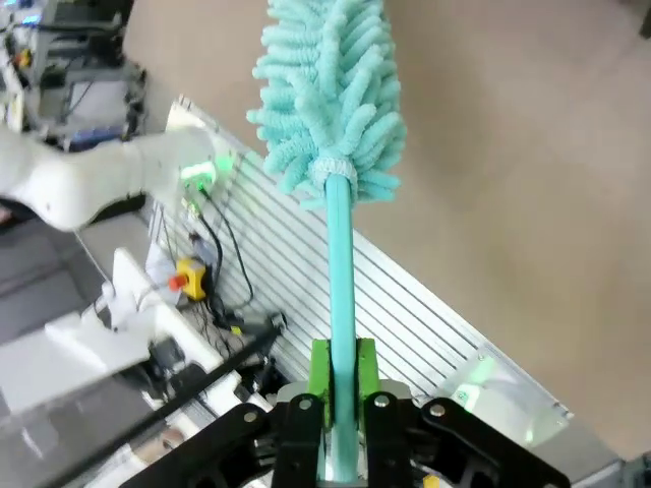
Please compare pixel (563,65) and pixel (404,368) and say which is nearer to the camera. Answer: Looks like pixel (563,65).
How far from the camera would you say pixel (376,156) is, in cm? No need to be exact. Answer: About 15 centimetres.
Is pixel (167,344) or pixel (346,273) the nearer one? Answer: That's pixel (346,273).
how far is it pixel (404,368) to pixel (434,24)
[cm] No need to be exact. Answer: That's roughly 58 centimetres.
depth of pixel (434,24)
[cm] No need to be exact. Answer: Approximately 33 centimetres.
